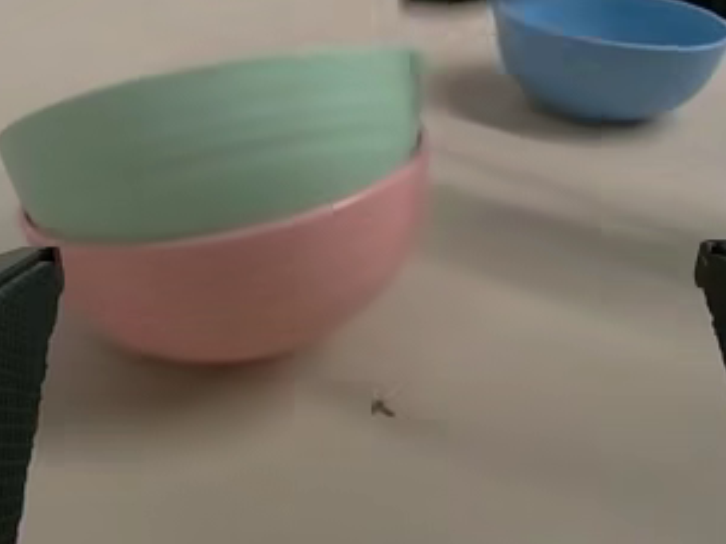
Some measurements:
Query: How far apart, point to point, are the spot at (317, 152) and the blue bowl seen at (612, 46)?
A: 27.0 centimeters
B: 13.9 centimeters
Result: A
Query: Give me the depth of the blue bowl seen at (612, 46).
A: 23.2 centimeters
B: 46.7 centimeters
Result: B
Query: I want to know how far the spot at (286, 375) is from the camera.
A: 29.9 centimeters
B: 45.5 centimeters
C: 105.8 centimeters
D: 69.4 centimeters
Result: A
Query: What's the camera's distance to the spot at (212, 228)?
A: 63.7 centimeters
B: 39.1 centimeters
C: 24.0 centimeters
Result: C
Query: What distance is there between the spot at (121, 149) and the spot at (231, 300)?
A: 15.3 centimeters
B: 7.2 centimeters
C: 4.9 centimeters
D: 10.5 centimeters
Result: C
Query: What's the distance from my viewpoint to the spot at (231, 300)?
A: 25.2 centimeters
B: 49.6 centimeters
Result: A
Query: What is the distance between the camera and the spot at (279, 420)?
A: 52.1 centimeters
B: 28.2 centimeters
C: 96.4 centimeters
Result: B
